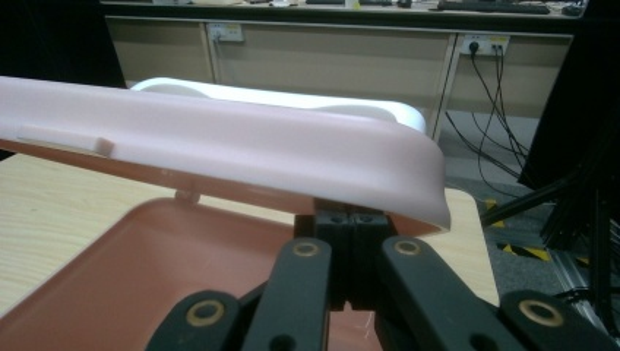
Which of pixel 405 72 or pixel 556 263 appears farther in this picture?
pixel 405 72

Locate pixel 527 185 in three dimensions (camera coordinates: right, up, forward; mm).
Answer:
(877, -33, 1266)

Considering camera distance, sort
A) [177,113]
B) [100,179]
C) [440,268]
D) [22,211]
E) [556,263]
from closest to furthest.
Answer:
[440,268]
[177,113]
[22,211]
[100,179]
[556,263]

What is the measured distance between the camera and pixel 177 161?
0.095 meters

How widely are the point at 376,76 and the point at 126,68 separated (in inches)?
53.37

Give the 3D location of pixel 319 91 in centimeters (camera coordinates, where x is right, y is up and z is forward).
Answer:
(5.2, 42.7, 158.7)

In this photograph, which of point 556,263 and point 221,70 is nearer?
point 556,263

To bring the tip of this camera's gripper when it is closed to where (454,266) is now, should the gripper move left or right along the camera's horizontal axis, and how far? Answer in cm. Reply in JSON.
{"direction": "right", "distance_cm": 15.6}

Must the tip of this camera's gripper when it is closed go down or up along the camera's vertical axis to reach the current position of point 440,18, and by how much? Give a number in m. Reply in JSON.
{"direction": "up", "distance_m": 0.491}

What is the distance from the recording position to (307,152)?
8.5 centimetres

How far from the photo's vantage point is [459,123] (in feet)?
5.237

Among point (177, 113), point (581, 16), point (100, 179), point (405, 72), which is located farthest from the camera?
point (405, 72)

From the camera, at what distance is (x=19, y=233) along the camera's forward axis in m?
0.410

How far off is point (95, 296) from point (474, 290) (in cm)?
35.0

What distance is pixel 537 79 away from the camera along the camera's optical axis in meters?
1.283

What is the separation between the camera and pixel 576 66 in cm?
97.8

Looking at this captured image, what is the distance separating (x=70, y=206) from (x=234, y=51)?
129.3 centimetres

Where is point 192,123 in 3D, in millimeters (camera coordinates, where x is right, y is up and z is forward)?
(-35, 16, 96)

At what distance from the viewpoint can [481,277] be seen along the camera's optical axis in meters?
0.347

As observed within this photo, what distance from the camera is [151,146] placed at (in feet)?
0.322

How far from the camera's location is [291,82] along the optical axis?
1.586m

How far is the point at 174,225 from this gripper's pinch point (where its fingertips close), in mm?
214

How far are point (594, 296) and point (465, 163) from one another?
32.39 inches

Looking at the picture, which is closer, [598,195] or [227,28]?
[598,195]

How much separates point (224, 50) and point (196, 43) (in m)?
0.145

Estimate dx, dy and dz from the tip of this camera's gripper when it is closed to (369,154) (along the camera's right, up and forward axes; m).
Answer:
(0.007, 0.014, -0.030)

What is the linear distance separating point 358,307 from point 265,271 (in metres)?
0.214
